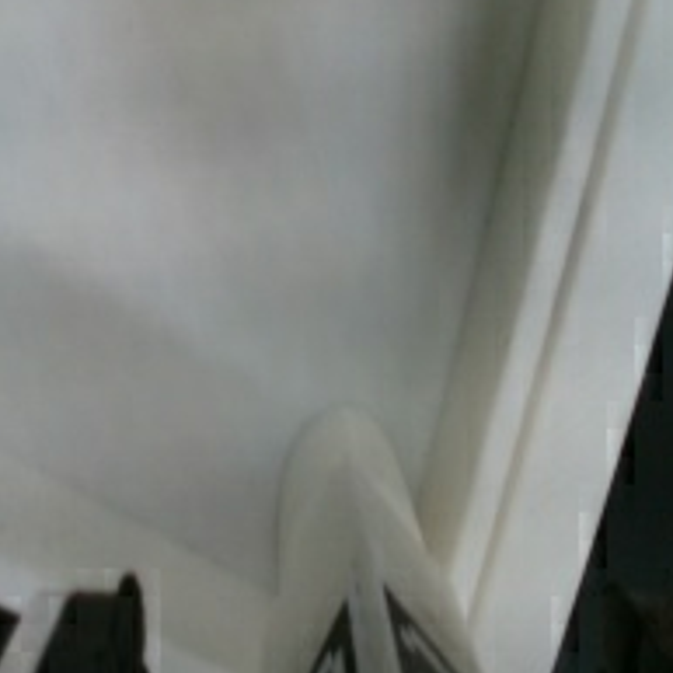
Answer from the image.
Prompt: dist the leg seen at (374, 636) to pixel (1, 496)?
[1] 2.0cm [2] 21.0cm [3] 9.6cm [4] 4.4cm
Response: [3] 9.6cm

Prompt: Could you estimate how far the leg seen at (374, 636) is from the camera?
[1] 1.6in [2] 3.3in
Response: [2] 3.3in

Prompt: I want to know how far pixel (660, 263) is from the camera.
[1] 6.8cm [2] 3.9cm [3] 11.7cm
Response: [3] 11.7cm

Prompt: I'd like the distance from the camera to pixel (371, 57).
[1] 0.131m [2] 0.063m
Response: [1] 0.131m

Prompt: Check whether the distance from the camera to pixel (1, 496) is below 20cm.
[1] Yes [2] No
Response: [1] Yes

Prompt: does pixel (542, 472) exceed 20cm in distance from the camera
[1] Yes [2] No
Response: [2] No

